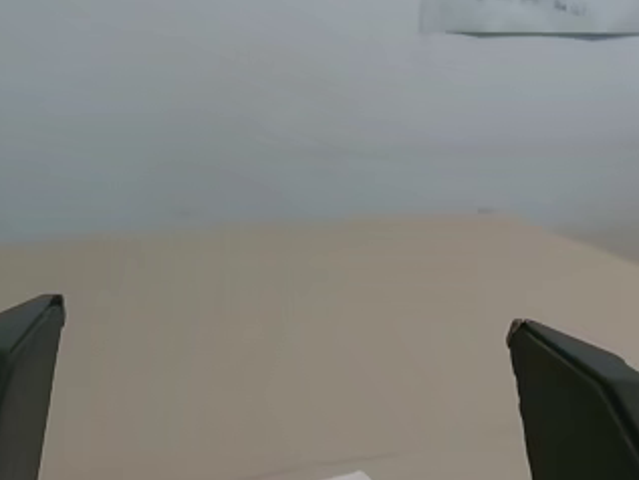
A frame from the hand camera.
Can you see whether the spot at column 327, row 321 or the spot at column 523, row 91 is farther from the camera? The spot at column 523, row 91.
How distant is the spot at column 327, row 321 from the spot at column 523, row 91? 643 millimetres.
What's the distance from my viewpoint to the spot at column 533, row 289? 801 millimetres.
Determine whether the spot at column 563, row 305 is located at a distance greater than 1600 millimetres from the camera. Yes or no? No.
